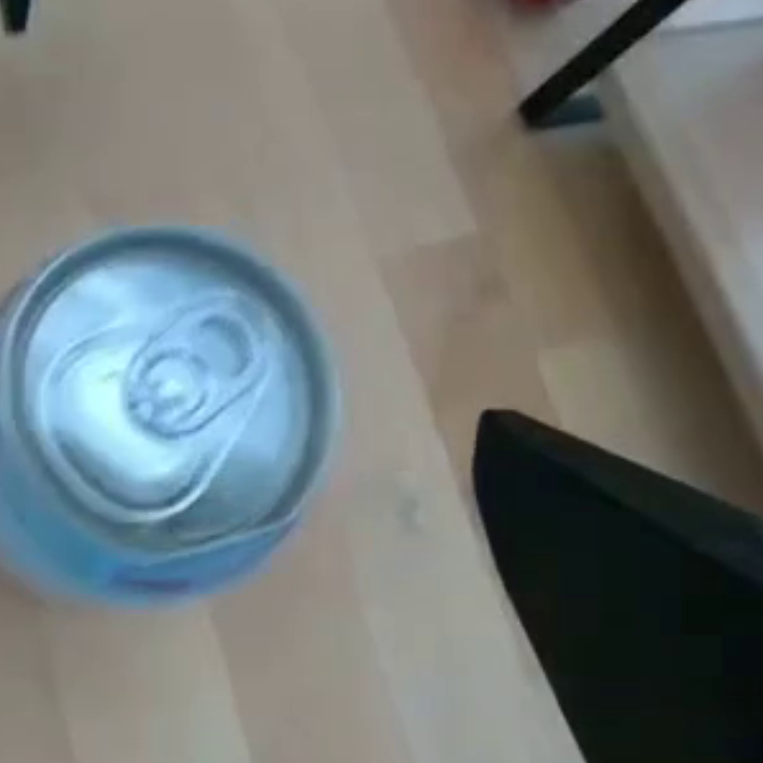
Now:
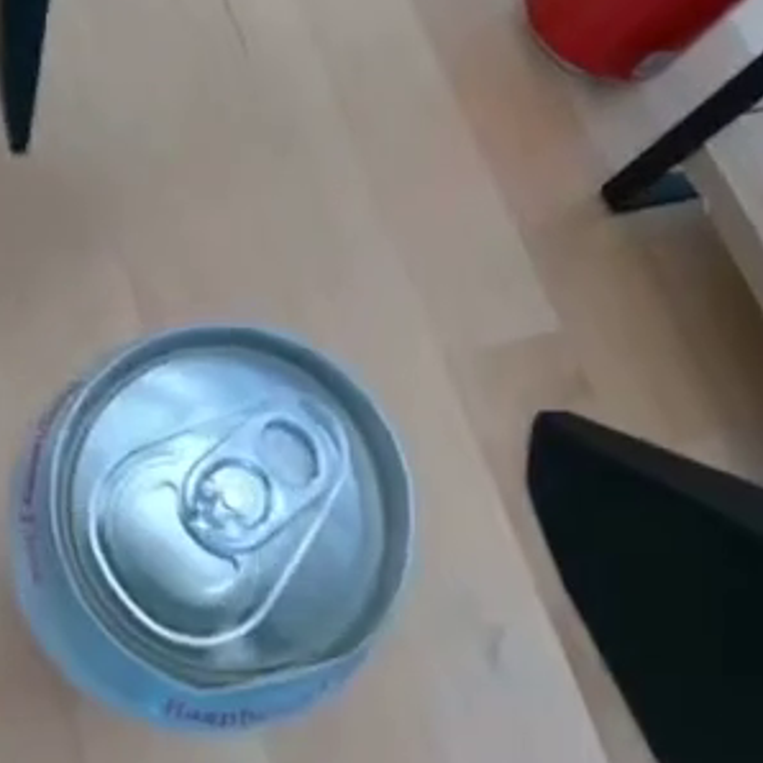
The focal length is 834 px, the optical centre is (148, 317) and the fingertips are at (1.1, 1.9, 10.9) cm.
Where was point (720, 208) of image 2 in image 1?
[623, 129]
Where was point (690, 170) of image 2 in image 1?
[598, 93]
